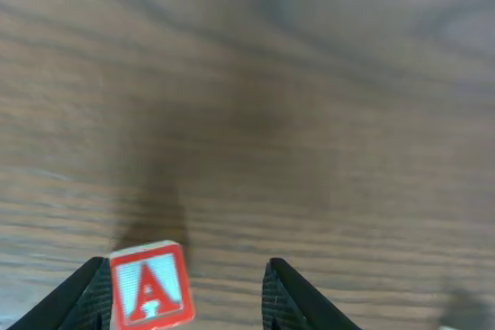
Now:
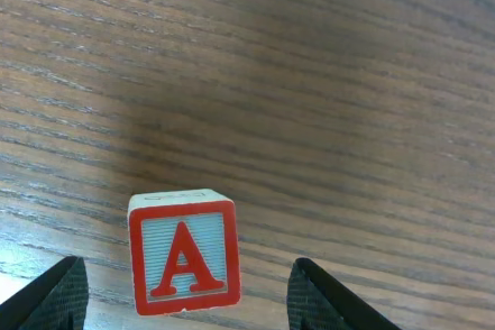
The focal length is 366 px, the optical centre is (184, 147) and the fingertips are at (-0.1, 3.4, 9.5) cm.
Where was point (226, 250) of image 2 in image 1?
[178, 279]
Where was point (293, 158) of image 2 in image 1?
[229, 208]
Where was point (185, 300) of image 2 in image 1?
[154, 320]
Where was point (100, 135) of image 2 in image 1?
[83, 211]
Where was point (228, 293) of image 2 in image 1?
[184, 312]
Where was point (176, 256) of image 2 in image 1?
[144, 288]
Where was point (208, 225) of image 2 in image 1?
[164, 263]
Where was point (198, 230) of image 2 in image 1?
[157, 267]
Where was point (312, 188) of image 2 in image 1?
[246, 228]
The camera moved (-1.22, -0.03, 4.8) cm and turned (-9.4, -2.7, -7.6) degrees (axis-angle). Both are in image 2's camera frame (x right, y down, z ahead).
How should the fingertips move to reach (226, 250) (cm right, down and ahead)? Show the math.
Same point in image 1: (178, 279)
Lens distortion: small
With the camera's turn undone = (178, 279) rotated by (9.4, 2.7, 7.6) degrees = (182, 214)
Disparity in x = 182 - 226 = -44 px
Pixels from centre = 182 - 184 = -2 px
Depth = (focal length × move right - pixels from centre × move ahead) / disparity = (366 × (-1.22) - (-2) × 4.8) / (-44) = (-446.52 - (-9.6)) / (-44) = -436.92 / (-44) = 9.9 cm
Right of the camera = (x - centre x) × depth / focal length = (226 - 184) × 9.9 / 366 = 1.1 cm
Down from the camera = (y - centre y) × depth / focal length = (250 - 147) × 9.9 / 366 = 2.8 cm
Offset = (right, down, depth) - fingertips = (1.1, 2.8, 9.9) - (-0.1, 3.4, 9.5) = (1.2, -0.6, 0.4) cm
Between the fingers? maybe
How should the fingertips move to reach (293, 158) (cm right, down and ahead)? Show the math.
Same point in image 1: (229, 208)
Lens distortion: small
With the camera's turn undone = (229, 208) rotated by (9.4, 2.7, 7.6) degrees = (241, 154)
Disparity in x = 241 - 293 = -52 px
Pixels from centre = 241 - 184 = 57 px
Depth = (focal length × move right - pixels from centre × move ahead) / disparity = (366 × (-1.22) - 57 × 4.8) / (-52) = (-446.52 - 273.6) / (-52) = -720.12 / (-52) = 13.8 cm
Right of the camera = (x - centre x) × depth / focal length = (293 - 184) × 13.8 / 366 = 4.1 cm
Down from the camera = (y - centre y) × depth / focal length = (158 - 147) × 13.8 / 366 = 0.4 cm
Offset = (right, down, depth) - fingertips = (4.1, 0.4, 13.8) - (-0.1, 3.4, 9.5) = (4.2, -3.0, 4.3) cm
Between the fingers? no
